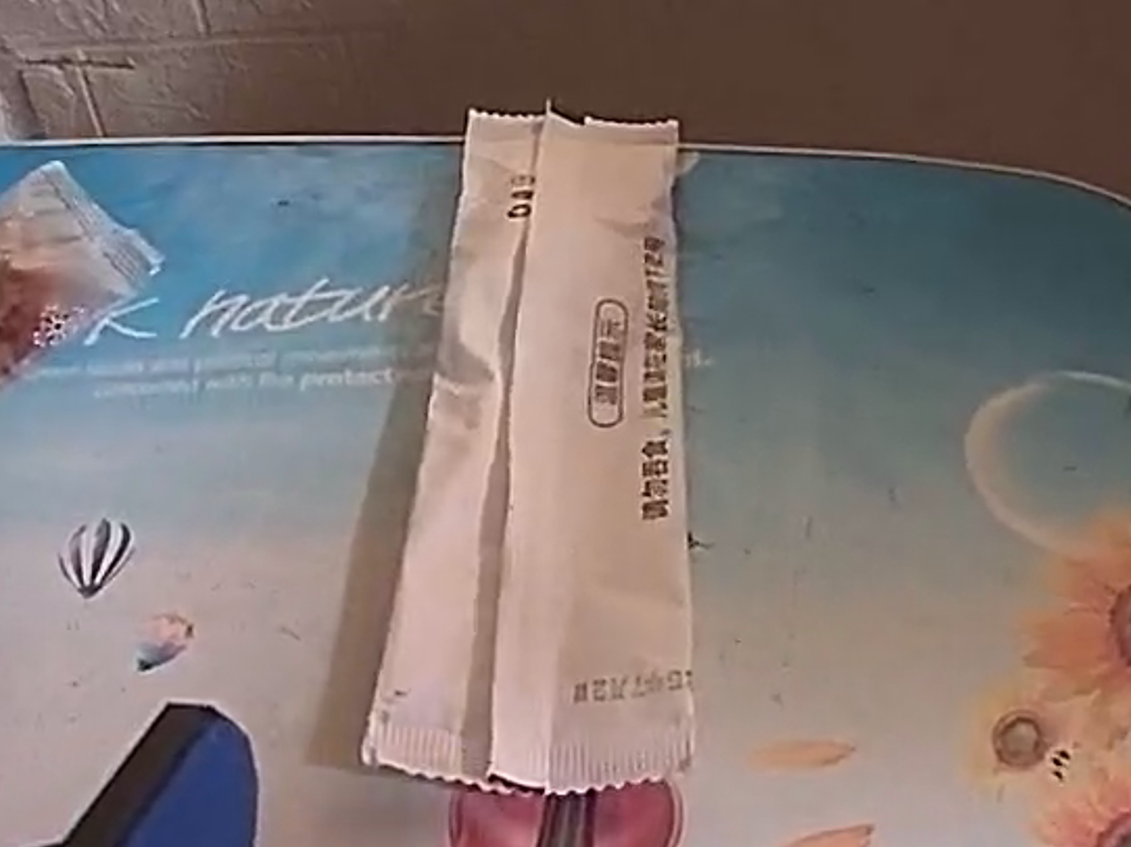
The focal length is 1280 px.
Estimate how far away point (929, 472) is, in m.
0.244
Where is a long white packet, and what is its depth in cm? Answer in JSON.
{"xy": [593, 608], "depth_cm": 21.2}
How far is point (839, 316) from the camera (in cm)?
27.9
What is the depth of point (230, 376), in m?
0.266
